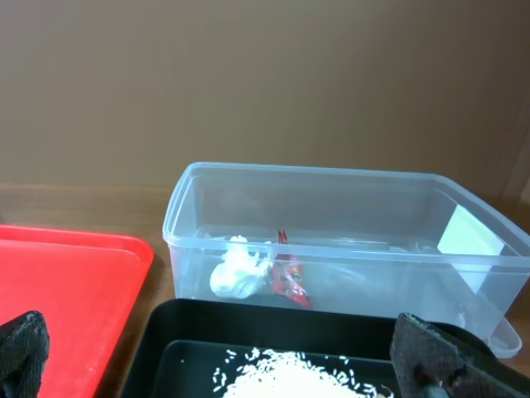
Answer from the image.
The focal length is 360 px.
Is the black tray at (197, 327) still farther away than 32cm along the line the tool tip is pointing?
no
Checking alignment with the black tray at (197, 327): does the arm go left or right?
Left, that's it.
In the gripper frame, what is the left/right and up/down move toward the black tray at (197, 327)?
It's 2.1cm left and 16.9cm down in the gripper's frame.
